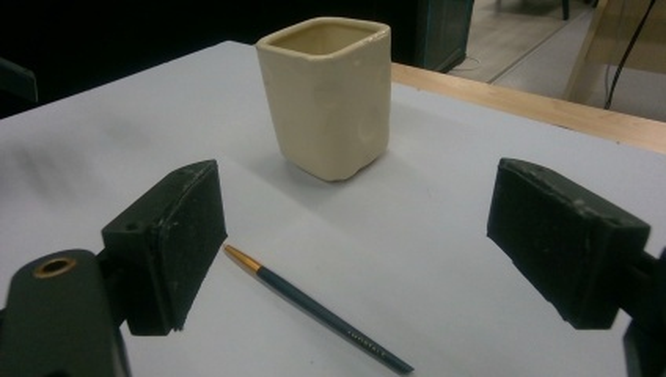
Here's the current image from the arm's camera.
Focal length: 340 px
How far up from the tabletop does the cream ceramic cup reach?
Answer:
As it sits, the cream ceramic cup is 10.8 centimetres tall.
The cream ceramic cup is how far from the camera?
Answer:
From the lens, the cream ceramic cup is about 22.5 centimetres away.
